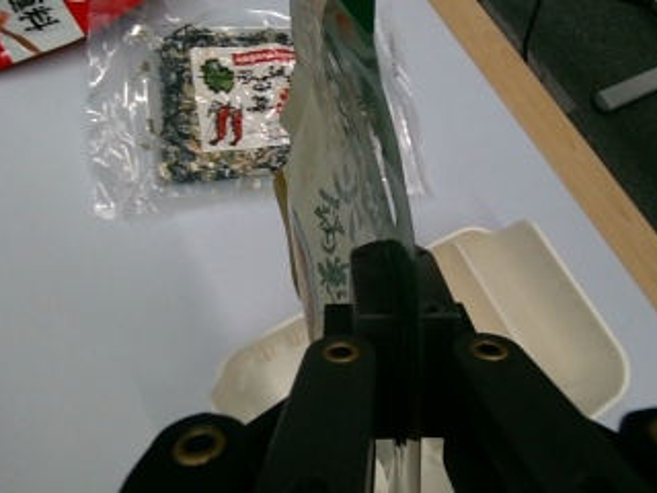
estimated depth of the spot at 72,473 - 30 centimetres
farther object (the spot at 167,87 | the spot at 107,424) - the spot at 167,87
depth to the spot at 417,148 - 41 centimetres
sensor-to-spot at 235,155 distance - 37 centimetres
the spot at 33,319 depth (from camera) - 32 centimetres
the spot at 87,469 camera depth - 30 centimetres
